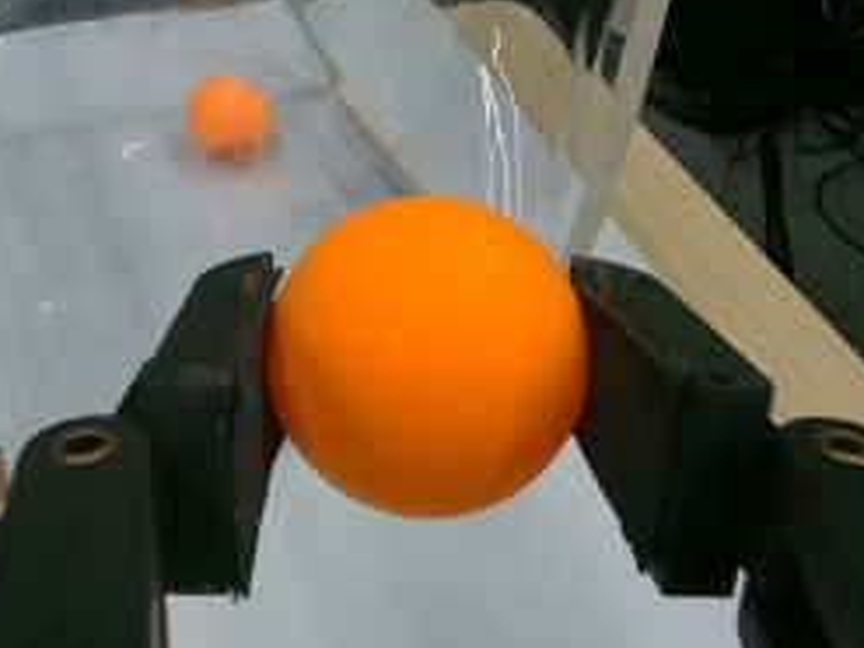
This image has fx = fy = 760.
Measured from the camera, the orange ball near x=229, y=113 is 36.5 cm away.
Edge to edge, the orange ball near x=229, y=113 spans 4.1 cm.
